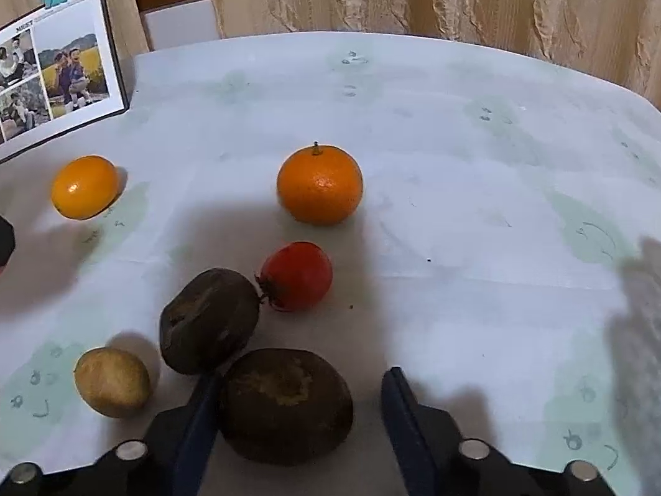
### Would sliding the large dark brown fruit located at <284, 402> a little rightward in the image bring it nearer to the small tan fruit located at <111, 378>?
No

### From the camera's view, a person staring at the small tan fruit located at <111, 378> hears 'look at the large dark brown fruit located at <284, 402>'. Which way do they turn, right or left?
Right

